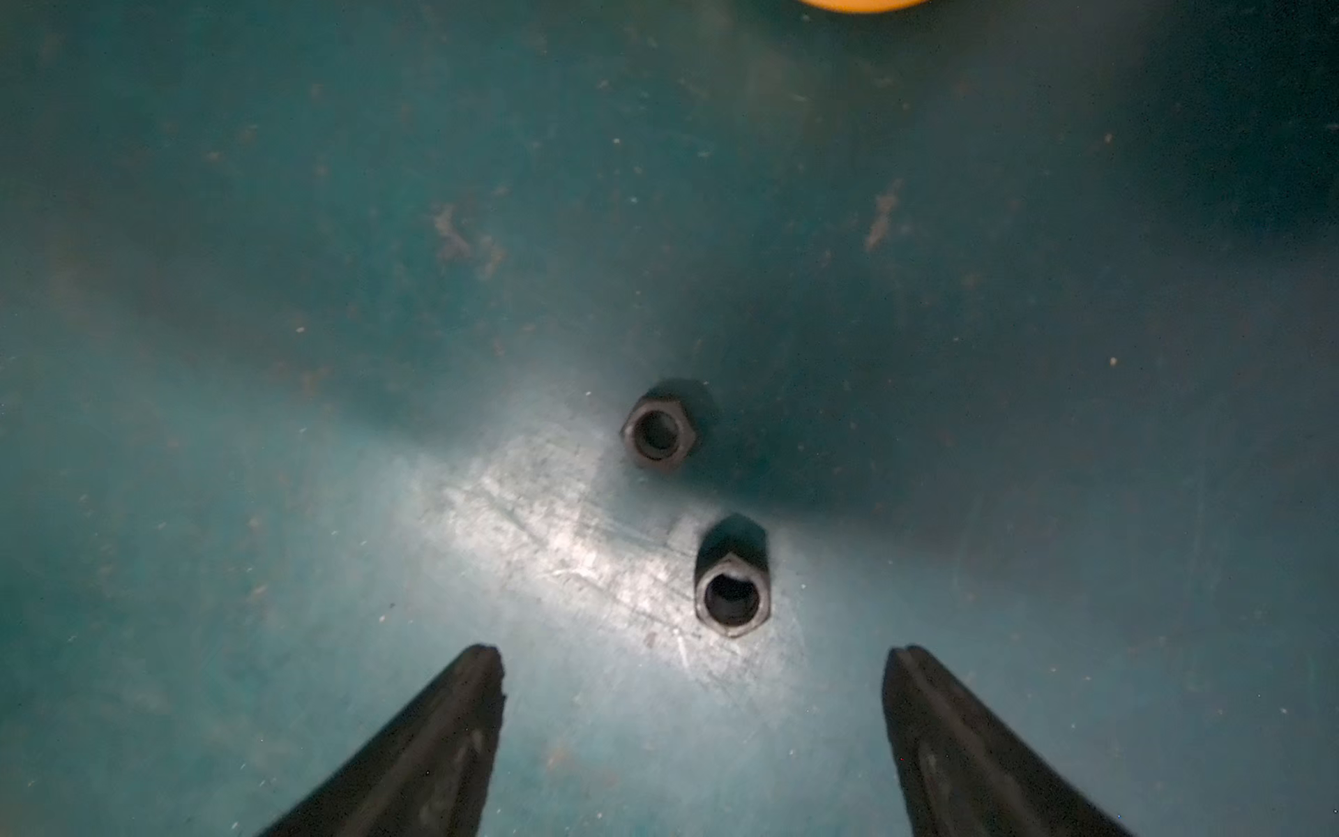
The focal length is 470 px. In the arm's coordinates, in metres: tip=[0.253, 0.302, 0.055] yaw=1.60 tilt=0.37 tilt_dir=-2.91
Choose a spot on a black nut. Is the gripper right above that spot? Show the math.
Black nut: at (657, 428)
Going straight down, the gripper lands at: (692, 595)
Offset right in the picture ≈ -0.010 m
Offset up in the picture ≈ 0.041 m
Picture right, in the arm's axes = (cos(yaw), sin(yaw)) = (cos(1.60), sin(1.60)) = (-0.029, 1.000)
Picture up, in the arm's axes = (-sin(yaw), cos(yaw)) = (-1.000, -0.029)
Move = offset right · picture right + offset up · picture up = -0.010 · (-0.029, 1.000) + 0.041 · (-1.000, -0.029) = (-0.041, -0.011) m
New position = tip + move = (0.253, 0.302) + (-0.041, -0.011) = (0.212, 0.291) m
Length of the move = √((-0.041)² + (-0.011)²) = 0.042 m
Lined up (within 0.02 m)? 0.042 ≥ 0.02, so no
